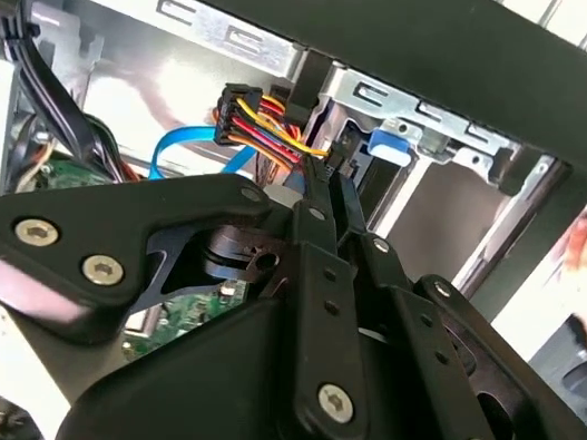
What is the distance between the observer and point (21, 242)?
6.9 cm

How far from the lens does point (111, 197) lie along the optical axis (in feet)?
0.291

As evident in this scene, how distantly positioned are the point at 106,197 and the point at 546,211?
167mm

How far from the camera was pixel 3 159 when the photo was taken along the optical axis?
0.524 ft

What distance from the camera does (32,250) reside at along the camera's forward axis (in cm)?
6.9

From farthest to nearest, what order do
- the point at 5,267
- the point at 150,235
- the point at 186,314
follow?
the point at 186,314 > the point at 150,235 > the point at 5,267

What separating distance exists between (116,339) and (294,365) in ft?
0.101

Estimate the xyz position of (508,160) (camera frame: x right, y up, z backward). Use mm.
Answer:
(85, 23, -173)

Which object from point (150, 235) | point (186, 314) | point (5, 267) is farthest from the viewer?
point (186, 314)

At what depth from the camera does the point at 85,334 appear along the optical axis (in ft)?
0.229

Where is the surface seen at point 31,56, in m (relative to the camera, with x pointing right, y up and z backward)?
(-0.104, 0.065, -0.172)

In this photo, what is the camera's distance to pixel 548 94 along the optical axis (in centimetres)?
15.4

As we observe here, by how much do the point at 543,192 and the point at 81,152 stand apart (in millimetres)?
209

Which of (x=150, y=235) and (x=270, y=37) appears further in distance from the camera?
(x=270, y=37)

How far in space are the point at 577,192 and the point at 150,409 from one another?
179 mm

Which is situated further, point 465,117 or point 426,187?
point 426,187

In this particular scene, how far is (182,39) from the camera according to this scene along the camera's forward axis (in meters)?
0.293

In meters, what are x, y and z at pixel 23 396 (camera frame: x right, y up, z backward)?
(-0.044, -0.029, -0.071)

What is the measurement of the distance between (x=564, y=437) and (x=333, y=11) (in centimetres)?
12.4

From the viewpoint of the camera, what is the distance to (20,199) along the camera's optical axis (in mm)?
77

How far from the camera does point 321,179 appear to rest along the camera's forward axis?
14.9 cm

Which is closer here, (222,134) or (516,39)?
(516,39)
